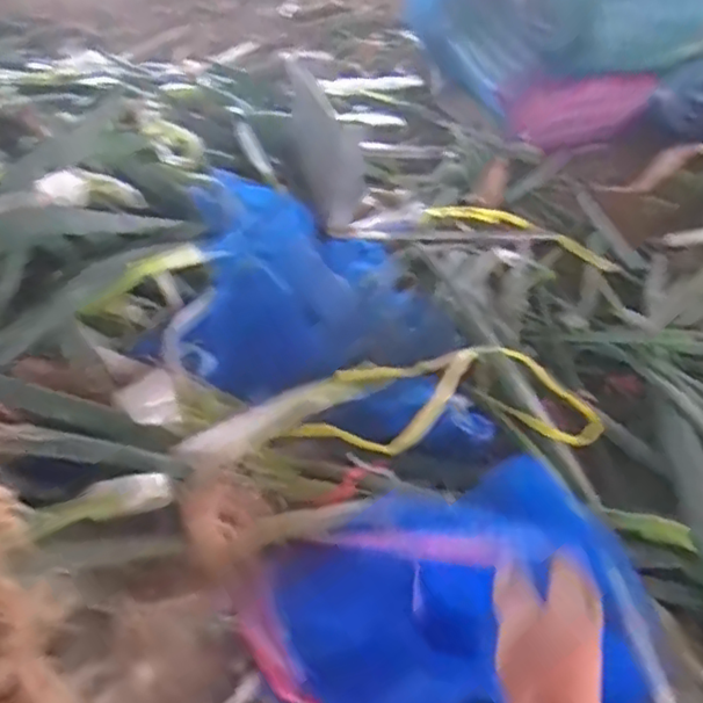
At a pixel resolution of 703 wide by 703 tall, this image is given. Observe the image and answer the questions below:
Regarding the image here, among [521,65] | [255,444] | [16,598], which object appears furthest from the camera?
[521,65]

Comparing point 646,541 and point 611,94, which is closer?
point 646,541

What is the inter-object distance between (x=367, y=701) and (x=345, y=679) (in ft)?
0.08

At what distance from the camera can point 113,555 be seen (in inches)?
27.66

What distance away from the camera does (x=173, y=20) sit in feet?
6.71

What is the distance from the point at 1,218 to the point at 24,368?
19.4 centimetres

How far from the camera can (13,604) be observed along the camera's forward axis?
0.35 m

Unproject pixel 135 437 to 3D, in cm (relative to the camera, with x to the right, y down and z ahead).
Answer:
(-24.8, 9.9, 81.9)

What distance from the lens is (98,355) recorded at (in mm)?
847

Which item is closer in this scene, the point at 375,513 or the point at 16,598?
the point at 16,598

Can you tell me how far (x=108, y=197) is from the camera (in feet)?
3.28

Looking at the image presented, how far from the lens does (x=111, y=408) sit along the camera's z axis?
820mm

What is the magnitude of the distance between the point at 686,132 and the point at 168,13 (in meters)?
1.46

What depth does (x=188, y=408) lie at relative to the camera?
0.80 m

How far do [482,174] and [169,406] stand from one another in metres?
0.73

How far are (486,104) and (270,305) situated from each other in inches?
29.26

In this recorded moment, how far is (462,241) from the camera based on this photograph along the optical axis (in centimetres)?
109.0

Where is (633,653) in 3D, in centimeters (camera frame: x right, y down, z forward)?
(25.1, 26.9, 63.6)

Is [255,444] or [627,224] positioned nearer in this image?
[255,444]

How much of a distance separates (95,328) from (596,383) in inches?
24.70

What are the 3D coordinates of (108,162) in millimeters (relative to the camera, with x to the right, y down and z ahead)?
(-359, -278, 1055)

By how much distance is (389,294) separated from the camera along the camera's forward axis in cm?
96.6

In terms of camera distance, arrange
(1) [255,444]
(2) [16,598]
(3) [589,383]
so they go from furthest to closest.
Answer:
(3) [589,383], (1) [255,444], (2) [16,598]
